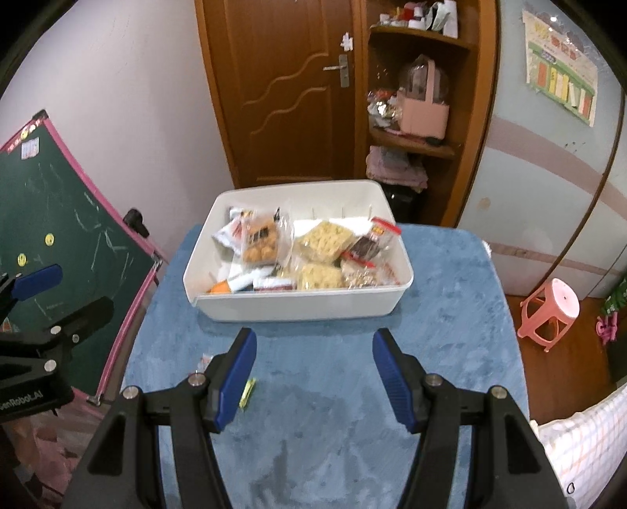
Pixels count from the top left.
3D dist the blue table seen at (321,411) to the point at (312,214): 36.2 centimeters
Euclidean distance the white bin seen at (298,309) to the point at (418,334): 18.0 centimeters
farthest of the blue table seen at (321,411) and the point at (377,253): The point at (377,253)
the point at (303,177) vs the point at (418,334) farther: The point at (303,177)
foreground pick, the white bin seen at (298,309) vs the point at (460,100): The white bin seen at (298,309)
